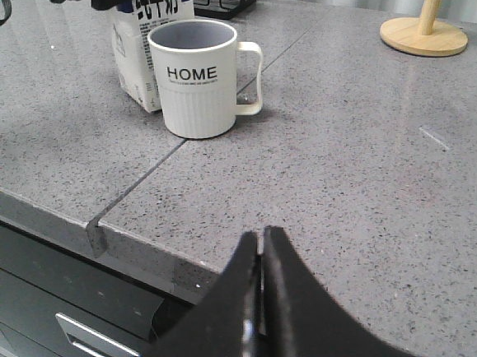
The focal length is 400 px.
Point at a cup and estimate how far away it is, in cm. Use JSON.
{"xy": [193, 50], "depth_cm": 34.8}
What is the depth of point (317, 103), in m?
0.470
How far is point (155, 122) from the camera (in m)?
0.436
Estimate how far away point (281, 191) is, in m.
0.348
